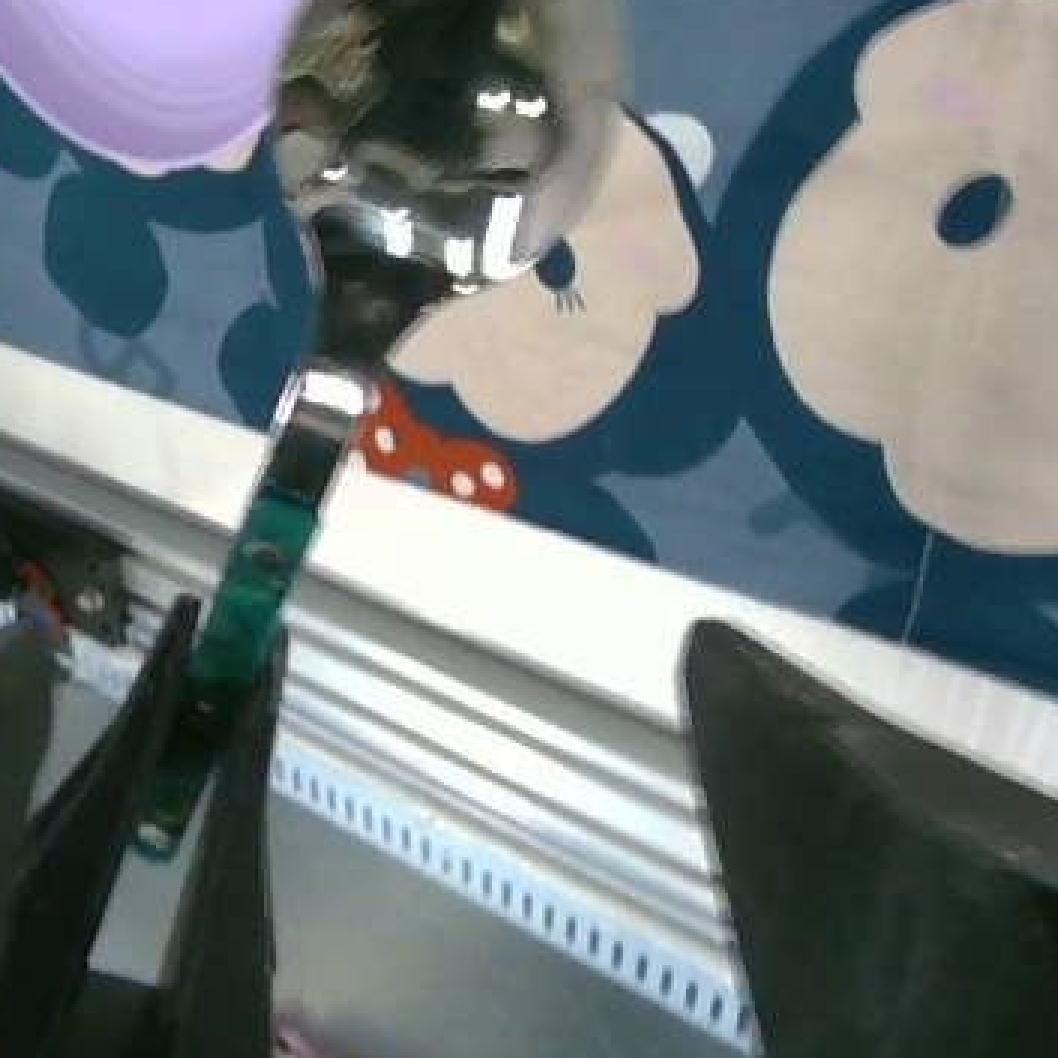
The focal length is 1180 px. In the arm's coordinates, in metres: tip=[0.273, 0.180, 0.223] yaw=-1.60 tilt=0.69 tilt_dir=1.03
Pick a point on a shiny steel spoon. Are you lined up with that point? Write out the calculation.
Shiny steel spoon: pixel (451, 58)
Spot straight below the gripper: (857, 202)
Offset right in the picture ≈ -0.015 m
Offset up in the picture ≈ 0.062 m
Picture right, in the arm's axes = (cos(yaw), sin(yaw)) = (cos(-1.60), sin(-1.60)) = (-0.029, -1.000)
Picture up, in the arm's axes = (-sin(yaw), cos(yaw)) = (1.000, -0.029)
Move = offset right × picture right + offset up × picture up = -0.015 × (-0.029, -1.000) + 0.062 × (1.000, -0.029) = (0.062, 0.013) m
Goal = tip + move = (0.273, 0.180) + (0.062, 0.013) = (0.335, 0.193) m
Length of the move = √(0.062² + 0.013²) = 0.063 m
Lined up (within 0.02 m)? 0.063 ≥ 0.02, so no
